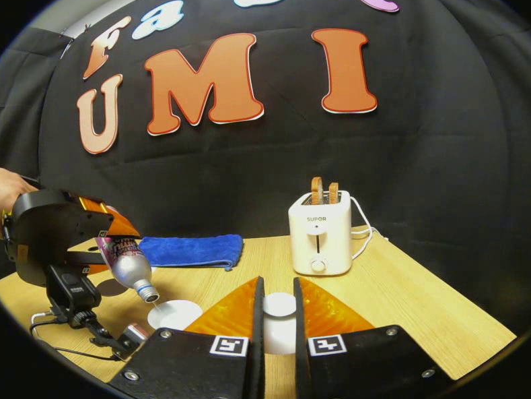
Edge to edge, the white toaster spans 115mm.
Between the blue cloth and the white toaster, the nearer to the camera turns out to be the white toaster.
